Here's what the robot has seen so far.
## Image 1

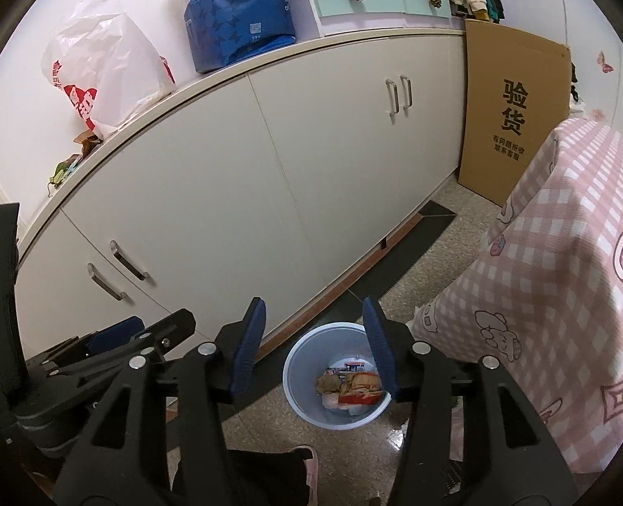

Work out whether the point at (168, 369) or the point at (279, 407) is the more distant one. point at (279, 407)
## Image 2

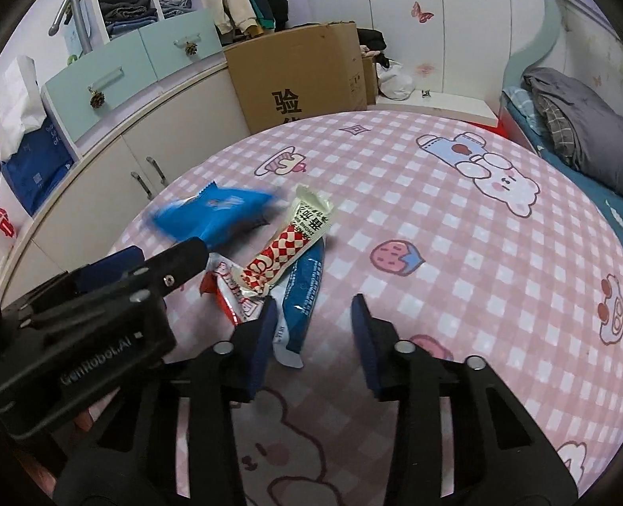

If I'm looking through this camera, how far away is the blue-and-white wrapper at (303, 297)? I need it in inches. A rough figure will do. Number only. 5
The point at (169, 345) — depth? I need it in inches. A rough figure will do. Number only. 3
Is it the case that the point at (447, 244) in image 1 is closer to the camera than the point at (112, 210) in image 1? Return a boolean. False
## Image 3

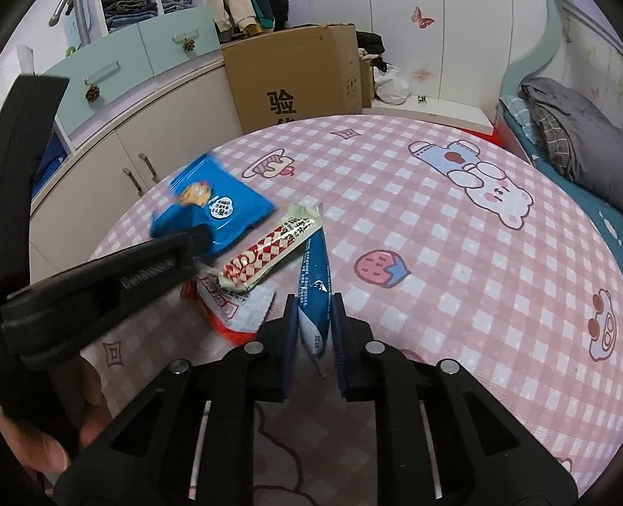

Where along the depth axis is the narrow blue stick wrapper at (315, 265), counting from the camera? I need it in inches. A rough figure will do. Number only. 5
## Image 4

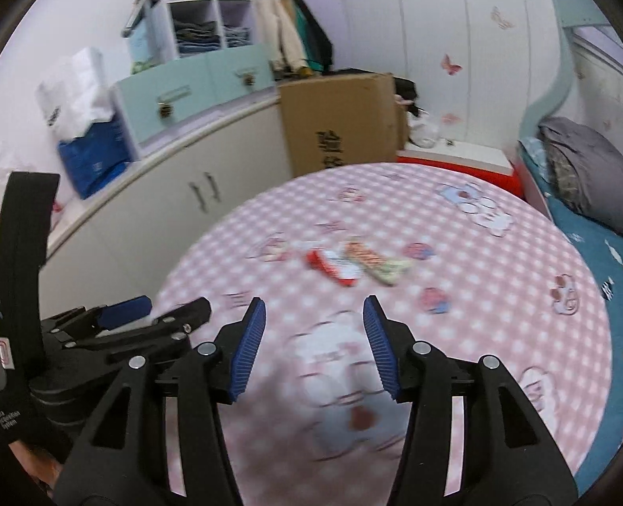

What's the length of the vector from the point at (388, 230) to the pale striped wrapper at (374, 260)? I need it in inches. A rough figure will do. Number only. 2
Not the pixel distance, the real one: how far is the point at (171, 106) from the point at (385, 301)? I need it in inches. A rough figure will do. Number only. 34
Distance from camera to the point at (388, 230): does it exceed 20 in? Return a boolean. False
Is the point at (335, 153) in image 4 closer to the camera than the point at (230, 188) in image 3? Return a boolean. False
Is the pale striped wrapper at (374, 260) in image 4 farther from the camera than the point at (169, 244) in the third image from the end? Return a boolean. True
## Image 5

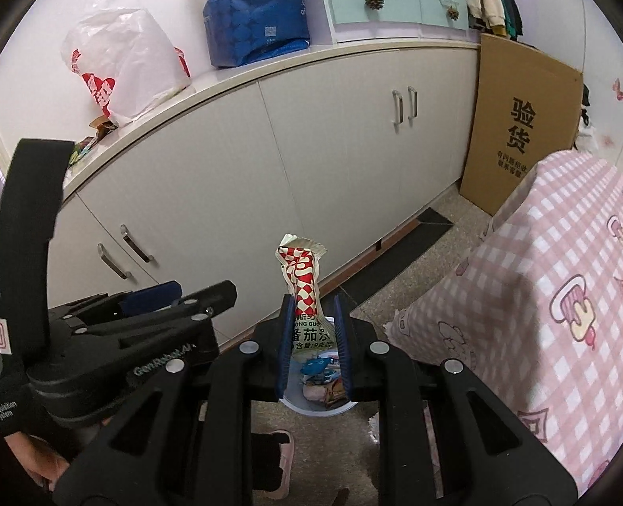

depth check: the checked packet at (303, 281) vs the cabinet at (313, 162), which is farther cabinet
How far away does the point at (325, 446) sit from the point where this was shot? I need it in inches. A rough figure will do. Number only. 23
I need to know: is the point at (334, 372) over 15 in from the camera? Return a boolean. True
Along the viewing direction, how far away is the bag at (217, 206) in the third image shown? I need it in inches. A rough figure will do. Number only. 7
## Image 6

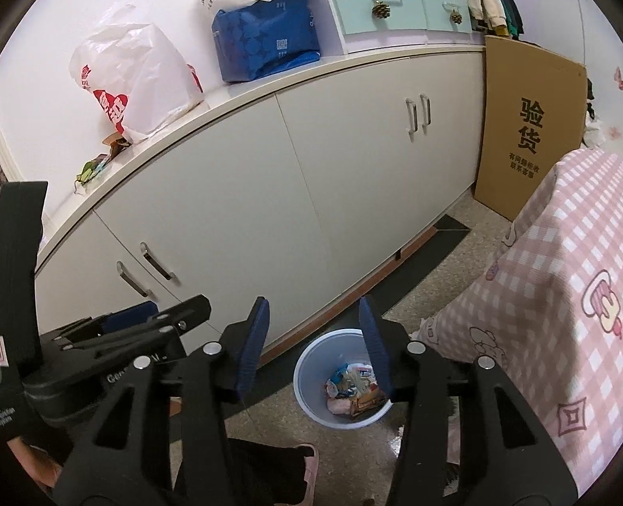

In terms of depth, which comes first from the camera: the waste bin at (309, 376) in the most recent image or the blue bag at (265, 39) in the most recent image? blue bag
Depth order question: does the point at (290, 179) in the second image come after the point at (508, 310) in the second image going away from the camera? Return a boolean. True
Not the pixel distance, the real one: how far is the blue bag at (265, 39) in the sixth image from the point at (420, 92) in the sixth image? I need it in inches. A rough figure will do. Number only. 17
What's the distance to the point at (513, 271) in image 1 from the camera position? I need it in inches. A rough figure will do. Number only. 6
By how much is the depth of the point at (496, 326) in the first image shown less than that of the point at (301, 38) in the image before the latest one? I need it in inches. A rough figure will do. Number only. 10
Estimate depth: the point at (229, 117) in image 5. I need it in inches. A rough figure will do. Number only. 14
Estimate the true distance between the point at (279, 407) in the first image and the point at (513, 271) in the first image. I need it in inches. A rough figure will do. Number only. 30
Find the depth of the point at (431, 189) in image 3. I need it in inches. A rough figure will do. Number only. 7
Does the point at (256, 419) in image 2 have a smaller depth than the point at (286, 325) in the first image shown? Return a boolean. True
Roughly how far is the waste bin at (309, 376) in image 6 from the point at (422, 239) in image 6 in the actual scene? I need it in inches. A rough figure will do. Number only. 29
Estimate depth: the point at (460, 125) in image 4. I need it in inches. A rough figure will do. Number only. 46
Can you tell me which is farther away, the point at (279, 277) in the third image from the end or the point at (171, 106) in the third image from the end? point at (171, 106) in the third image from the end
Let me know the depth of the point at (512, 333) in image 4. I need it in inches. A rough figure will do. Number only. 6
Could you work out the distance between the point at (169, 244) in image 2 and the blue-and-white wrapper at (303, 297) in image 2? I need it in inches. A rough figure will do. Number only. 6
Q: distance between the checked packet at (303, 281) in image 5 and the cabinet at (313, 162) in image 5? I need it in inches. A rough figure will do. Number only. 18
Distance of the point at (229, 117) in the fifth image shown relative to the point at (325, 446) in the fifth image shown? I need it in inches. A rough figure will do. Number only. 35
